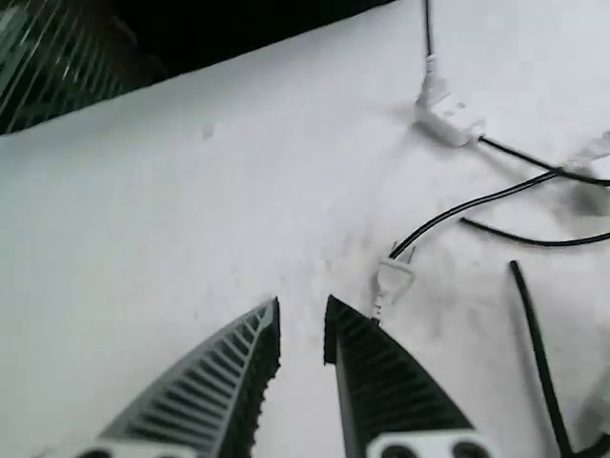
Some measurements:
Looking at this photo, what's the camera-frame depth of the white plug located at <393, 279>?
The estimated depth of the white plug located at <393, 279> from the camera is 10.2 in.
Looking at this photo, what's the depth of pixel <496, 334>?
The estimated depth of pixel <496, 334> from the camera is 9.2 in.
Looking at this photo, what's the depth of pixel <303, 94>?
The estimated depth of pixel <303, 94> from the camera is 15.5 in.
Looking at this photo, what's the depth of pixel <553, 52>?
The estimated depth of pixel <553, 52> from the camera is 13.0 in.
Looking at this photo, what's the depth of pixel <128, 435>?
The estimated depth of pixel <128, 435> from the camera is 3.1 in.
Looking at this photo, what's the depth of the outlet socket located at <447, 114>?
The estimated depth of the outlet socket located at <447, 114> from the camera is 11.9 in.
